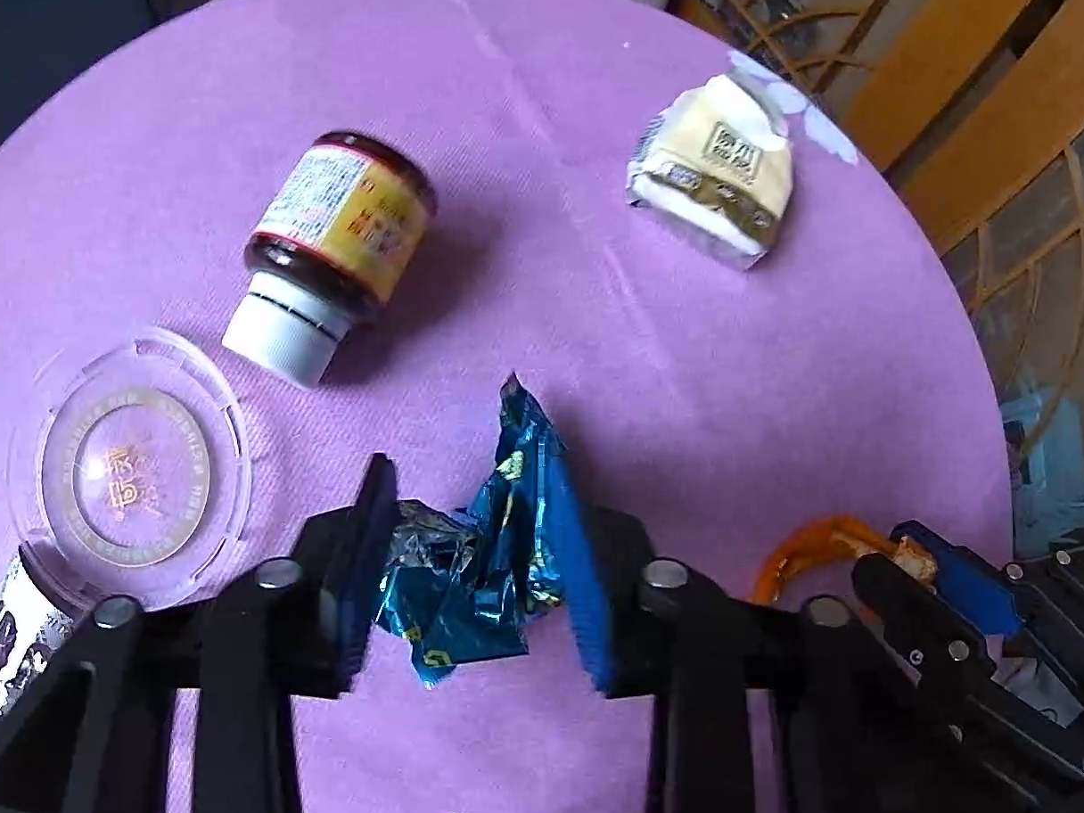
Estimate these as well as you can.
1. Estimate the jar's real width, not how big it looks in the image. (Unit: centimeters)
Roughly 4.1 centimetres
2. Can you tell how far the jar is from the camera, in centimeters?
Roughly 13.5 centimetres
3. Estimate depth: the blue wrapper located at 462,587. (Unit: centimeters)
Roughly 12.0 centimetres
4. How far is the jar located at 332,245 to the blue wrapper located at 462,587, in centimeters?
Roughly 8.9 centimetres
